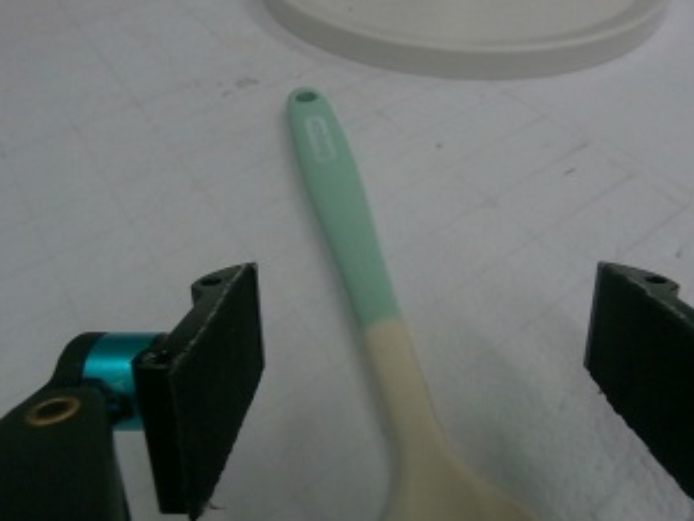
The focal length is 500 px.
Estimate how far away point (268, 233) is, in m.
0.151
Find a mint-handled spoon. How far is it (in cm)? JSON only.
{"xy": [450, 515], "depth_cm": 10.3}
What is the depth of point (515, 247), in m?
0.149
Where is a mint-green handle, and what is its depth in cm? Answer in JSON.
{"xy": [330, 176], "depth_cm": 16.2}
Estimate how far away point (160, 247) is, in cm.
14.8
